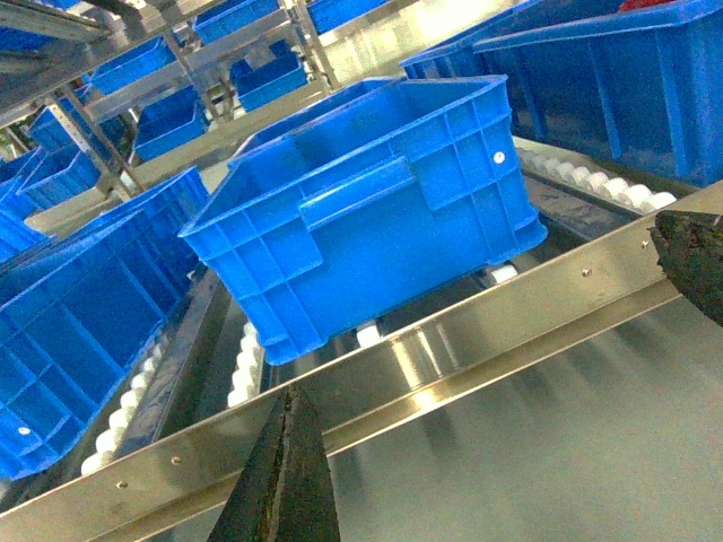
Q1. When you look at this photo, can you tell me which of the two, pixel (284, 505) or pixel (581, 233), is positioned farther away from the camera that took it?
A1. Pixel (581, 233)

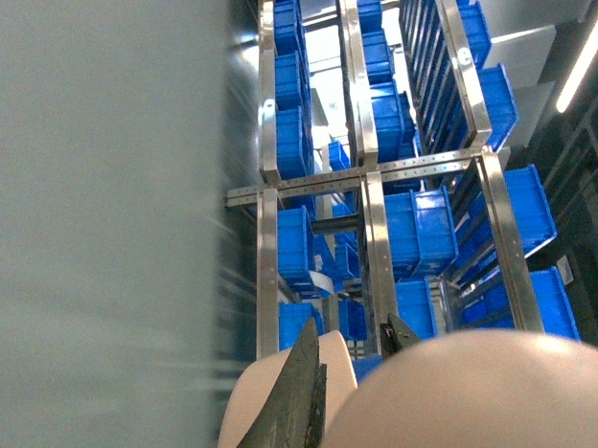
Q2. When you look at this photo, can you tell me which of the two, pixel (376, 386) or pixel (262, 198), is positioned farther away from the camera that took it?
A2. Pixel (262, 198)

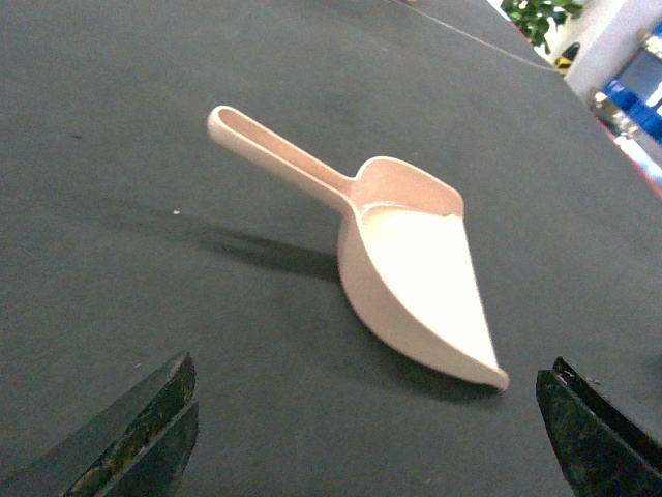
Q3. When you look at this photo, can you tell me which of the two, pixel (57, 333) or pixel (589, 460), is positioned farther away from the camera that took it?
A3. Pixel (57, 333)

